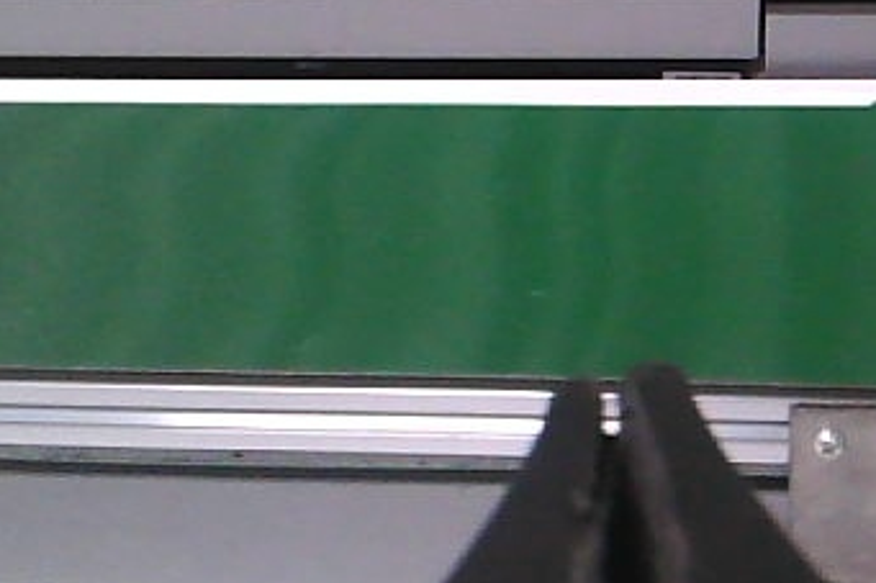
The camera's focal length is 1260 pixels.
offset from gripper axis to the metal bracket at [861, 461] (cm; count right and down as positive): [+6, +11]
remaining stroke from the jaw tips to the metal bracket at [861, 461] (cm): 15
